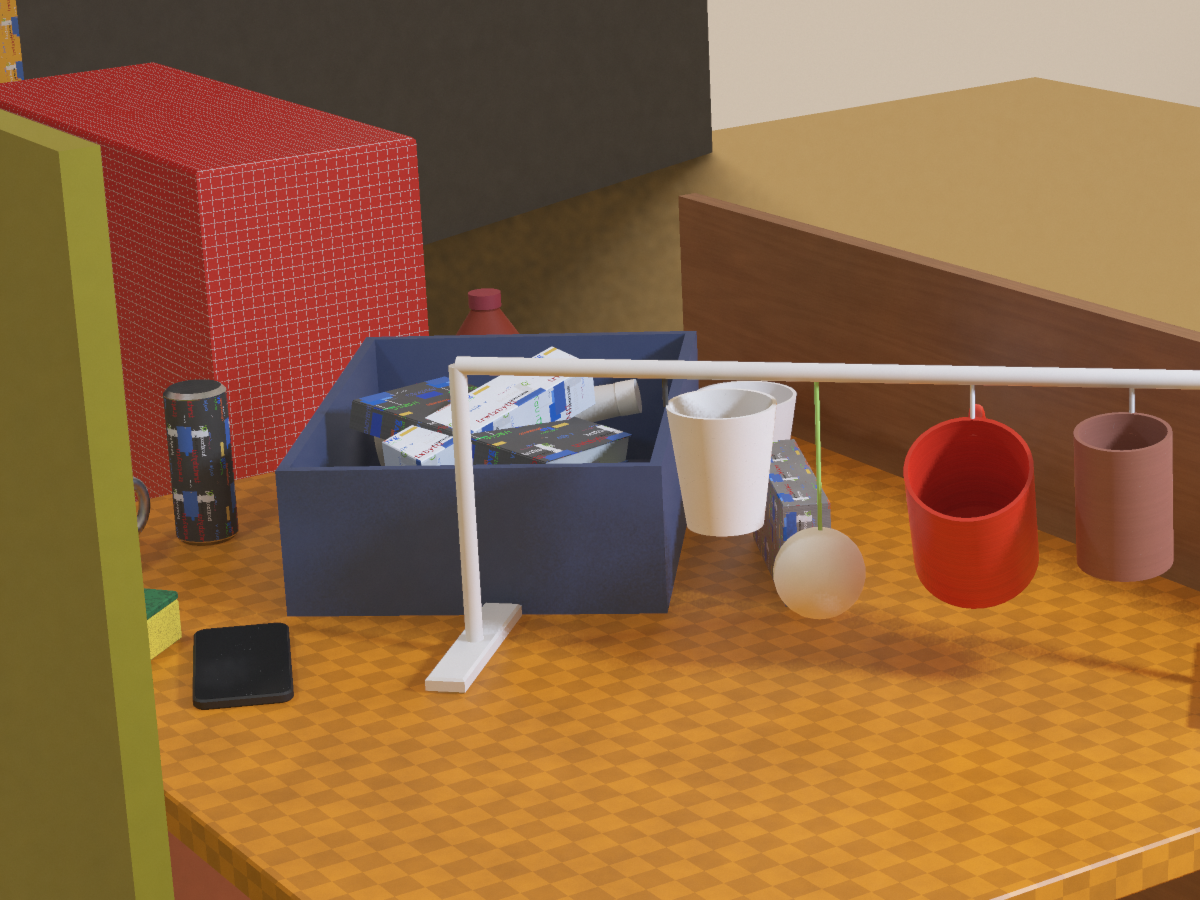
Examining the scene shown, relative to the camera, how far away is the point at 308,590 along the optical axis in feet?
7.35

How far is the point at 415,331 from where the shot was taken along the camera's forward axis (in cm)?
357.4

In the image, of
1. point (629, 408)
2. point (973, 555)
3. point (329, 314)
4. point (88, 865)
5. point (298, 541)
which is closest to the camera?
point (88, 865)

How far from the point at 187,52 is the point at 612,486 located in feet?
13.15

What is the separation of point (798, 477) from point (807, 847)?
1.675 feet

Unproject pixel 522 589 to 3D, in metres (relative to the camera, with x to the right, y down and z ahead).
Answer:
(-0.060, 0.108, 2.223)

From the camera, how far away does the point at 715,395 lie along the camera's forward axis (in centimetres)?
209.0

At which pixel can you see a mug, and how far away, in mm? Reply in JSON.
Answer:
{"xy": [972, 486], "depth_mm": 2069}

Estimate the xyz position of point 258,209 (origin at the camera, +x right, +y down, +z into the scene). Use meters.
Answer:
(-0.408, -0.287, 3.421)

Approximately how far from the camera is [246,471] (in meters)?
3.49

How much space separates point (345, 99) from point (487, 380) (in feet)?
12.90

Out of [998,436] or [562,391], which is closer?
[998,436]

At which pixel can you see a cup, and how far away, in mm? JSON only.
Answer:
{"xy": [723, 457], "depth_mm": 2029}

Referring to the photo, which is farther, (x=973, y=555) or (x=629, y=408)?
(x=629, y=408)

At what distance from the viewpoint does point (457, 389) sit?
2085 mm

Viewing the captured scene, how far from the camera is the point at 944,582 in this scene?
2027 mm

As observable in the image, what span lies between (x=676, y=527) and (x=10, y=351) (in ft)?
3.24

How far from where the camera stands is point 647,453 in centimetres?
259.1

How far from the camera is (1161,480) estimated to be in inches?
76.33
